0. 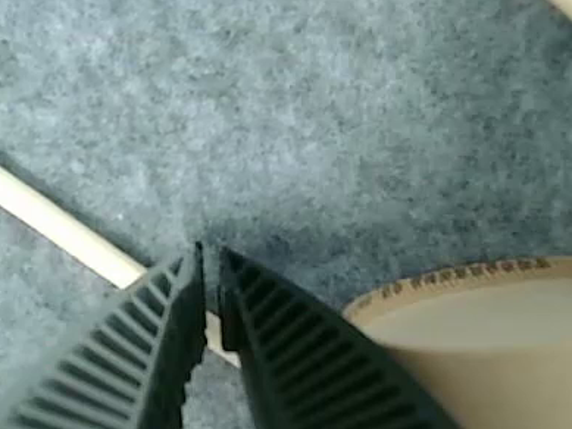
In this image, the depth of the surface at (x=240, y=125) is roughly 0.121 m.
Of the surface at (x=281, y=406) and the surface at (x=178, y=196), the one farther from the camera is the surface at (x=178, y=196).
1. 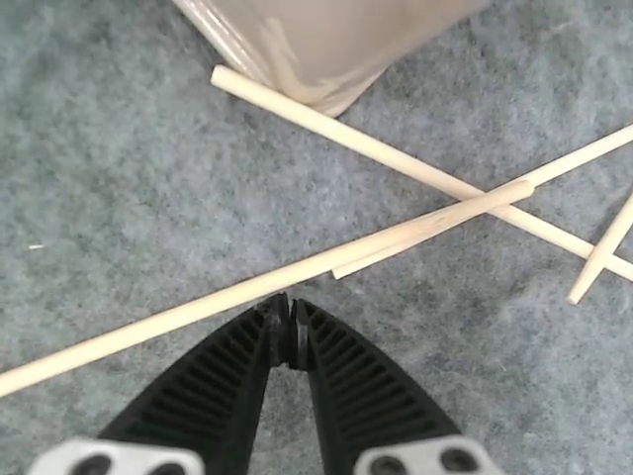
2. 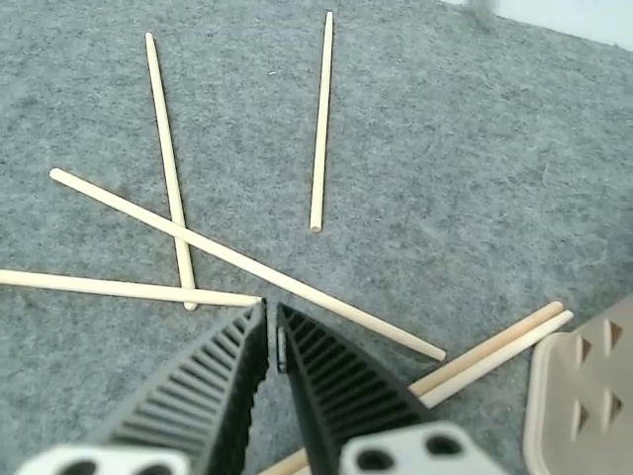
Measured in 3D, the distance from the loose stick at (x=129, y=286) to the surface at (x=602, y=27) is 0.402 m.
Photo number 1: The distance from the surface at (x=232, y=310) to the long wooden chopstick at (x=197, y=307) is 0.011 m.
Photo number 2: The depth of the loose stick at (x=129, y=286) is 0.192 m.
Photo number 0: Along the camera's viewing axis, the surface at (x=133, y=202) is 0.123 m out.
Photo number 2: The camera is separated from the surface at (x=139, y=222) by 0.210 m.
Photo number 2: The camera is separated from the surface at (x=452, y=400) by 0.187 m.
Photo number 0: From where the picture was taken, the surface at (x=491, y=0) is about 0.119 m away.
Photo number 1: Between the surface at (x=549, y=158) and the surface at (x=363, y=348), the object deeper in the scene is the surface at (x=549, y=158).
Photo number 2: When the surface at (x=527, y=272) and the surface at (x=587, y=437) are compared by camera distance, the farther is the surface at (x=527, y=272).
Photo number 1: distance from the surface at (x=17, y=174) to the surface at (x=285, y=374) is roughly 0.095 m
